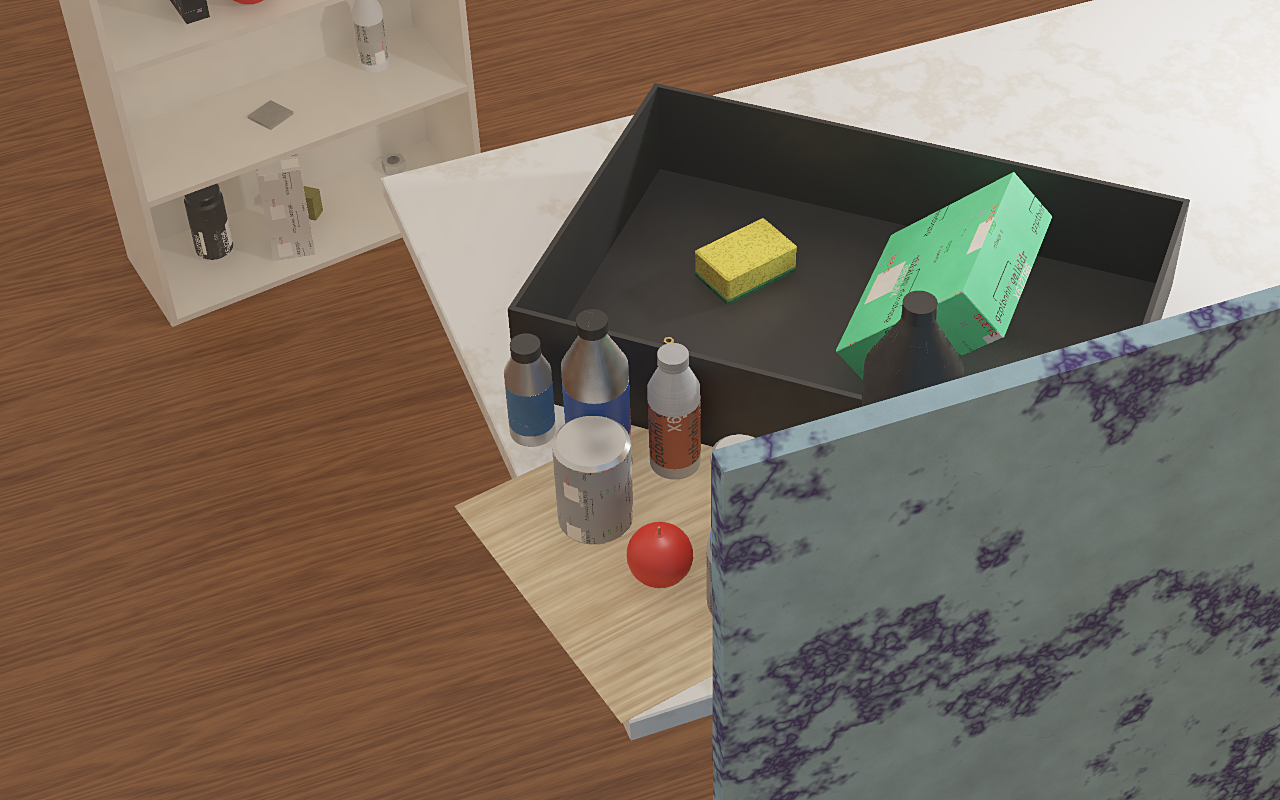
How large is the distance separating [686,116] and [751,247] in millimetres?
191

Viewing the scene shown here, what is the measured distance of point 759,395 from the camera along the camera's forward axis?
200.6 centimetres

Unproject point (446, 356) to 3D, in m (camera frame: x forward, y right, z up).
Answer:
(3.402, -0.319, 0.072)

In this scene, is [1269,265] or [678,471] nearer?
[678,471]

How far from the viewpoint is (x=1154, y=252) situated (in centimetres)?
220.8

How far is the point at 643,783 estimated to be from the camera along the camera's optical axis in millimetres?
2798

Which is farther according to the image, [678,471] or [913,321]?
[678,471]

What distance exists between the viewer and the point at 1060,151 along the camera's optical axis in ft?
7.890

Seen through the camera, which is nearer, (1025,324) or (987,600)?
(987,600)

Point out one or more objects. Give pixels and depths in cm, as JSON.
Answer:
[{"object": "sponge", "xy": [745, 261], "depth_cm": 222.2}, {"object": "can", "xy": [593, 479], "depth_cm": 192.5}]

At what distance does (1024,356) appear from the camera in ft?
7.087

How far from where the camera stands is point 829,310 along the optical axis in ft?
7.277

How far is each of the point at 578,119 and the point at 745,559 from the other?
2.588 m

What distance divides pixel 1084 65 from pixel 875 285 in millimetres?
551

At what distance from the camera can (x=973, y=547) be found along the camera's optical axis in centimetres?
142.3

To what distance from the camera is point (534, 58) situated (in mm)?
3985

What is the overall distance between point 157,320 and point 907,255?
5.642 ft

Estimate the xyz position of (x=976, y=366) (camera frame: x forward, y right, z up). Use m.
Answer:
(2.151, 0.351, 0.035)
